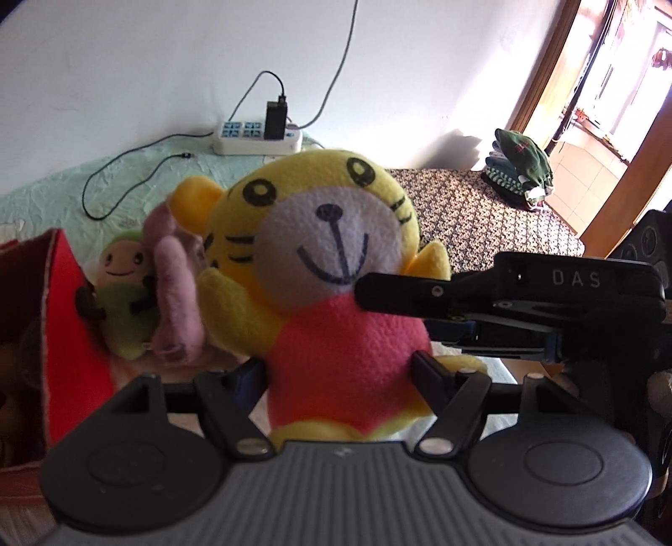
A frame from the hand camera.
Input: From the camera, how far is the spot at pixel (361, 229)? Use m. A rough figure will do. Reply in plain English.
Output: The camera sees the spot at pixel (361, 229) at a depth of 0.14 meters.
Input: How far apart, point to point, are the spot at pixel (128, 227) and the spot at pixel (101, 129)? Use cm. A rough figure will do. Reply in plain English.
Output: Straight-line distance, the spot at pixel (128, 227) to the spot at pixel (101, 129): 28 centimeters.
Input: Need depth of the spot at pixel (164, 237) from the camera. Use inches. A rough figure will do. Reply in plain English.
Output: Relative to the camera, the spot at pixel (164, 237) sits at a depth of 9 inches.
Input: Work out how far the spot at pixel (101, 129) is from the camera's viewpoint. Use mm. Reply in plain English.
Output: In camera coordinates, the spot at pixel (101, 129) has a depth of 408 millimeters.
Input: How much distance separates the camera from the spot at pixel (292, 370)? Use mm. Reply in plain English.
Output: The spot at pixel (292, 370) appears at a camera distance of 124 millimeters.
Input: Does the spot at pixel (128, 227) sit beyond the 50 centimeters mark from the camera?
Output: nope
